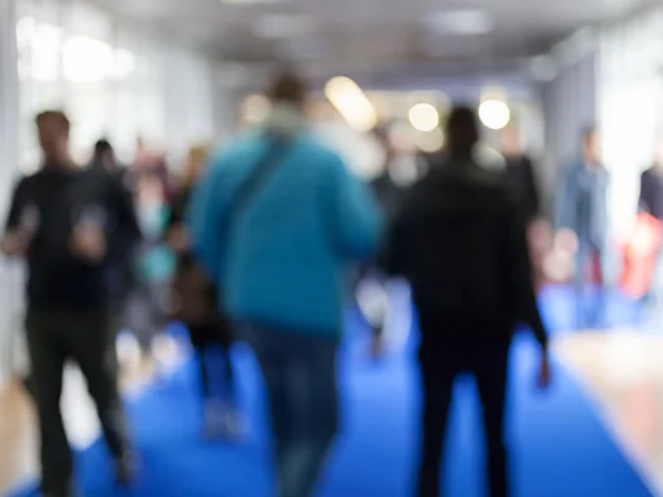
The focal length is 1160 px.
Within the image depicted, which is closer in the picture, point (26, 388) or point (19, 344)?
point (26, 388)

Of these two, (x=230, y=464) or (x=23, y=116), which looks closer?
(x=230, y=464)

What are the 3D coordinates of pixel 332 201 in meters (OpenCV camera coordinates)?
(0.00, -0.14, 3.59)

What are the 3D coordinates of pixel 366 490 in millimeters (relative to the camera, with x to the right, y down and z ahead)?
(156, 1081, 5194)

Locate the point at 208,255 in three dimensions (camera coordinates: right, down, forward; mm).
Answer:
(-412, 23, 3892)

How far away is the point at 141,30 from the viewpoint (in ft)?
47.8

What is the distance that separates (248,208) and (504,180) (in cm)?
87

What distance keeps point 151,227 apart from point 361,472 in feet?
12.6

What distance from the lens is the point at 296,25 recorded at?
1508 centimetres

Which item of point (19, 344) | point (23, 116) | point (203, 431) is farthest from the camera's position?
point (23, 116)

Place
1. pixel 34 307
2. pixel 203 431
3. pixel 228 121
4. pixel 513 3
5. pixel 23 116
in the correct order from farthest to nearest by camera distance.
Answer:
pixel 228 121 → pixel 513 3 → pixel 23 116 → pixel 203 431 → pixel 34 307

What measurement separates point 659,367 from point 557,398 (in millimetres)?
1577

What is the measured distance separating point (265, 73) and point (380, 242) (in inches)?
694

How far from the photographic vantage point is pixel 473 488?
520 centimetres

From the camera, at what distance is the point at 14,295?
9.14m

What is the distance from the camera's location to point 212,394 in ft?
20.7

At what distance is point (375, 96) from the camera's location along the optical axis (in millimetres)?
22133

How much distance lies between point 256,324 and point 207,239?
0.39 m

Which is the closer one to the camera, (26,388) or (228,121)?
(26,388)

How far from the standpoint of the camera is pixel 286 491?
11.9 feet

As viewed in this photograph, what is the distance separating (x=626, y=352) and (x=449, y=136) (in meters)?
6.09

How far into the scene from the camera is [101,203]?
4530 mm

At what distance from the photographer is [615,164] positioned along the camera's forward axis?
15.0 m
